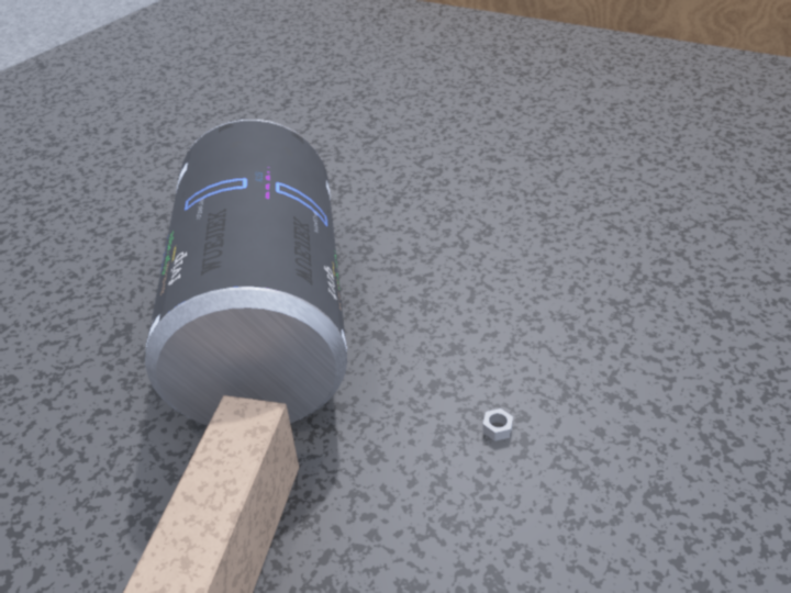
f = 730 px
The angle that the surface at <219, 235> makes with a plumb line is 82°.
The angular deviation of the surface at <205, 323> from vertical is 0°.
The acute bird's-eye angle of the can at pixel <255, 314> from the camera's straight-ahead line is 5°.
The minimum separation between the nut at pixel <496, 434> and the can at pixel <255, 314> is 52 mm.
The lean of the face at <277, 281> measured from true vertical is 65°.
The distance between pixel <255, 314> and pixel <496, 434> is 94 mm.
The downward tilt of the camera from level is 40°.
